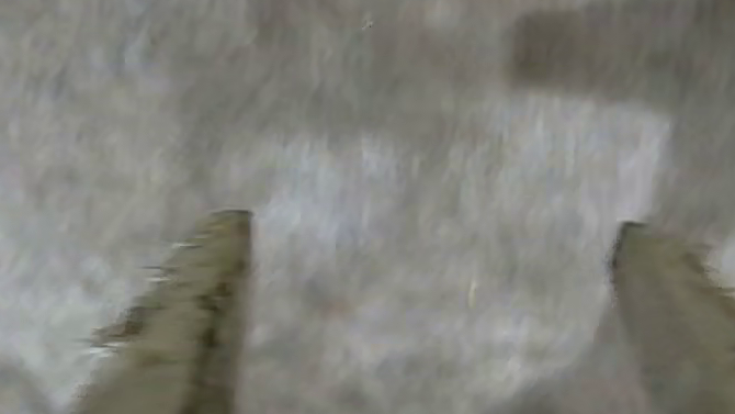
camera range to point (350, 222):
0.225 m.
point (535, 321) or point (608, 187) in front:
Point (608, 187).
point (384, 387) depth (from camera):
0.264 m.
